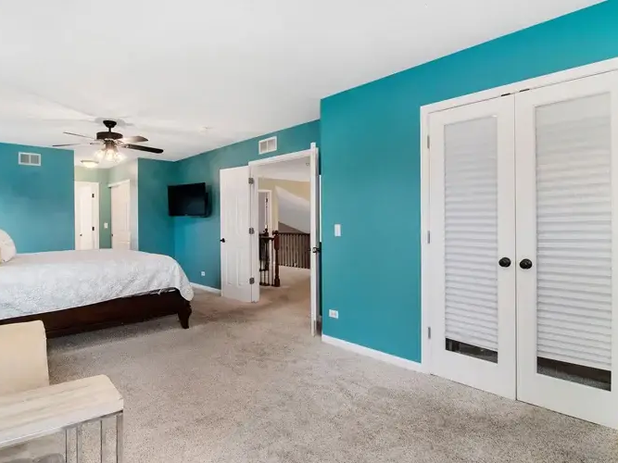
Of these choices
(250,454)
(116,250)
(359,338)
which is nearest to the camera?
(250,454)

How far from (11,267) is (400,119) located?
3700 millimetres

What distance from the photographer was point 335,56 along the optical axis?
299 cm

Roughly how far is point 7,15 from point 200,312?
12.5 feet

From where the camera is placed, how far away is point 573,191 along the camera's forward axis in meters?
2.46

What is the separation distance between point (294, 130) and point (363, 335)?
2.83 meters

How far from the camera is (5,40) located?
8.45 feet

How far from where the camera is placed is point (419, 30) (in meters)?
2.60

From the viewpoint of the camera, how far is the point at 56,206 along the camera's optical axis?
6393mm

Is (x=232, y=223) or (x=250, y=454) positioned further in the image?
(x=232, y=223)

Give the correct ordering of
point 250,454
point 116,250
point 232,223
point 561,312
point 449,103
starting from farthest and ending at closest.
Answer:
1. point 232,223
2. point 116,250
3. point 449,103
4. point 561,312
5. point 250,454

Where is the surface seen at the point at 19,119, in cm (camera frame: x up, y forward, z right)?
(133, 454, -344)

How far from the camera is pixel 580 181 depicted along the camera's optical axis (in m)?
2.44

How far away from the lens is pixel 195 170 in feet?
23.5

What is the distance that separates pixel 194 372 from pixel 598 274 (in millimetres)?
2887

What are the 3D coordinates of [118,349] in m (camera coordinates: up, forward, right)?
(-1.13, 3.69, -1.83)

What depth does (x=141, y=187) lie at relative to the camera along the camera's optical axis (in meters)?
7.16

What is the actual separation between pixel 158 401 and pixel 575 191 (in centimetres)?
300

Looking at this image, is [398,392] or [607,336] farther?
[398,392]

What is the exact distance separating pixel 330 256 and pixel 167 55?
90.1 inches

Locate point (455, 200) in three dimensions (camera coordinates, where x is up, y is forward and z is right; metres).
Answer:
(0.23, 2.99, 1.10)

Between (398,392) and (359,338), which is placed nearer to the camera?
(398,392)

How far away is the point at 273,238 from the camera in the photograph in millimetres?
7539
